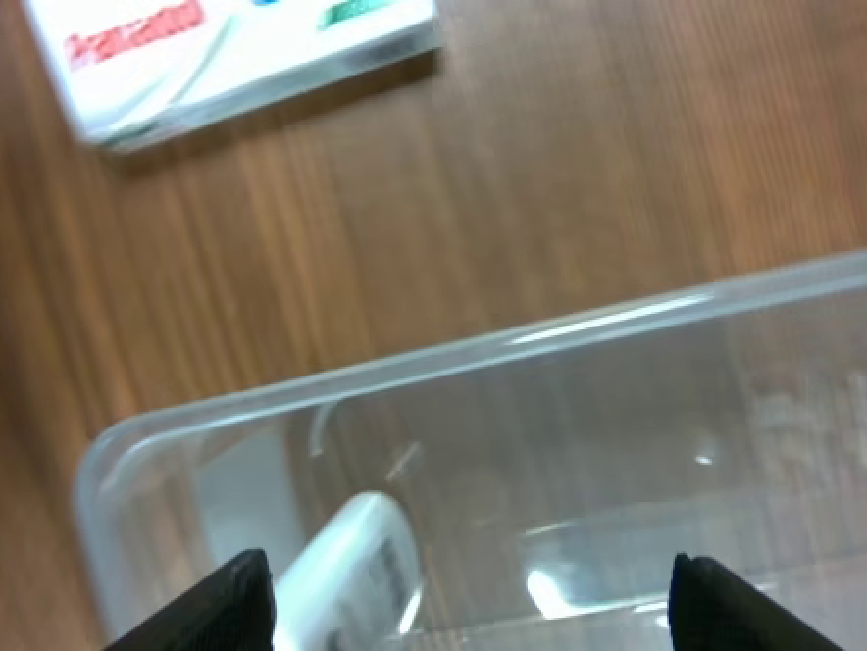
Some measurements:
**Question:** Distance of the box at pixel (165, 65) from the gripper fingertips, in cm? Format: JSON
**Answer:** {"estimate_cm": 19.2}

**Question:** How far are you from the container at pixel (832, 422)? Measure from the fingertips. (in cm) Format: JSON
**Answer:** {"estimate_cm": 18.4}

